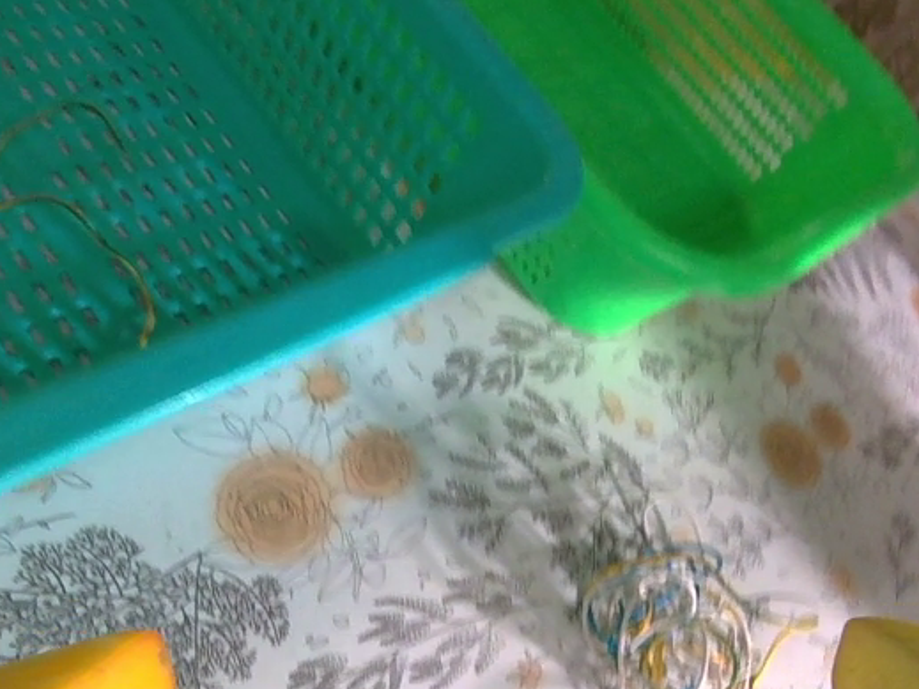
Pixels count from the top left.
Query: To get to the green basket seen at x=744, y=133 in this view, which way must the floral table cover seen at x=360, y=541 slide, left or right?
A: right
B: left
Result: A
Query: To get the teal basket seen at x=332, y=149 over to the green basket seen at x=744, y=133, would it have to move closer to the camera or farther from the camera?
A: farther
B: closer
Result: A
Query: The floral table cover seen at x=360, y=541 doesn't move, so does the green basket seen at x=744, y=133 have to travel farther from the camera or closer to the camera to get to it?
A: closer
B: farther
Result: A
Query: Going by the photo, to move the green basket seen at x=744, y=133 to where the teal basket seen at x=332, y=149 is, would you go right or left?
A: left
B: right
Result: A
